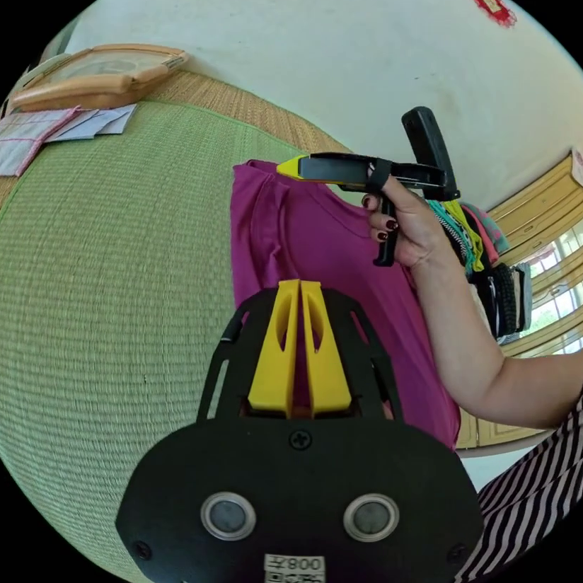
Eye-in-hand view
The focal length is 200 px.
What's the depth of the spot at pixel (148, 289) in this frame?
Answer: 14.8 cm.
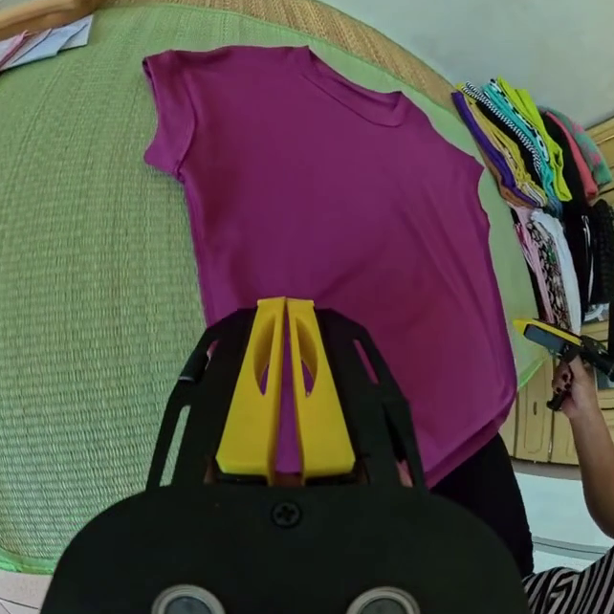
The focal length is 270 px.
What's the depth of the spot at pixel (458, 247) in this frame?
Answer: 43.3 cm.
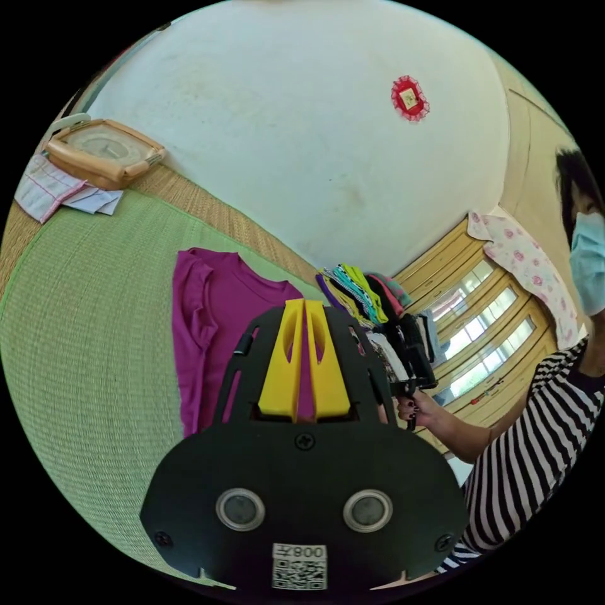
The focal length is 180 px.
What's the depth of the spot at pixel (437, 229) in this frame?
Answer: 129.6 cm.
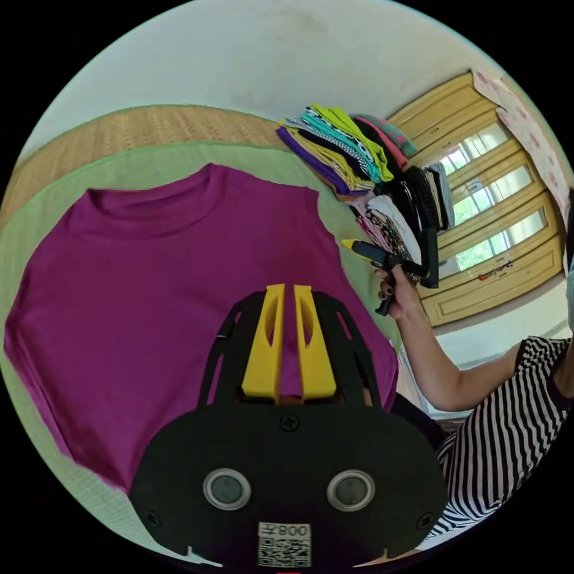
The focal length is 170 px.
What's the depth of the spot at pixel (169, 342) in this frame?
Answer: 16.7 cm.
